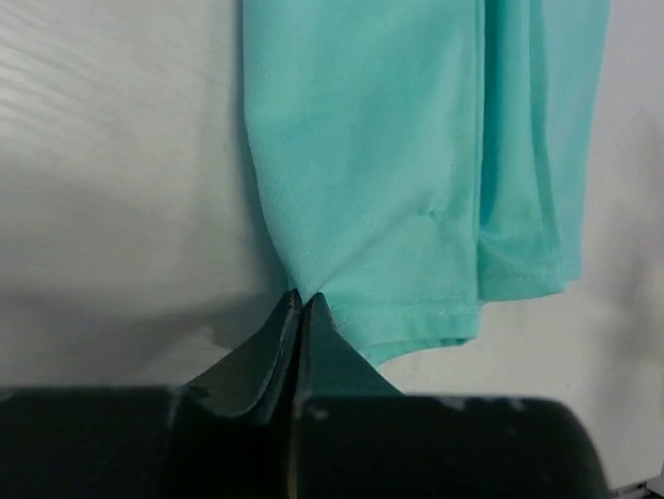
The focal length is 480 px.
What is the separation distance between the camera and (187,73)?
0.130 meters

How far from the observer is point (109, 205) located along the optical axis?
123 millimetres

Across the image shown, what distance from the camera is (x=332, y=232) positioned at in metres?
0.138

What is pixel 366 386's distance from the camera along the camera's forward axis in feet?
0.254

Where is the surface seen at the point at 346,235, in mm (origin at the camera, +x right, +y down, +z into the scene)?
(4, -4, 140)

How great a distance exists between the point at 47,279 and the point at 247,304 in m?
0.059

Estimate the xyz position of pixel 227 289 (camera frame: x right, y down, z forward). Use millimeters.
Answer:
(-32, 12, 150)

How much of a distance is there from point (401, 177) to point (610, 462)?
1.436 feet

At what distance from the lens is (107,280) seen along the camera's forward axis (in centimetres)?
12.6

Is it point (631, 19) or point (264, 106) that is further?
point (631, 19)

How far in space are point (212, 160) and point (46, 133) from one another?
0.043m

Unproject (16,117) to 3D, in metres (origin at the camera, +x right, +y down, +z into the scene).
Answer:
(-0.072, -0.030, 0.107)

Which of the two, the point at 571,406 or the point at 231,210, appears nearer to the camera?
the point at 231,210

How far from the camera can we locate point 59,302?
119 mm

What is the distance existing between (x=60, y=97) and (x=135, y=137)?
0.019 m

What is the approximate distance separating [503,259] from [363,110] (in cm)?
9.0

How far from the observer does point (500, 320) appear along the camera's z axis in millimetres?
267

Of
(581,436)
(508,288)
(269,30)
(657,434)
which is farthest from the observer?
(657,434)

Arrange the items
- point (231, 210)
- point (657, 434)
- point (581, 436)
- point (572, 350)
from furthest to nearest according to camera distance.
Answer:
point (657, 434) > point (572, 350) > point (231, 210) > point (581, 436)

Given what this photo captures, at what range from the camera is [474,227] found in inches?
7.19

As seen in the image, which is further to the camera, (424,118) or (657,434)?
(657,434)

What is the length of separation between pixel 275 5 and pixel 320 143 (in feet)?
0.123

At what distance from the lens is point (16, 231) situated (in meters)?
0.110
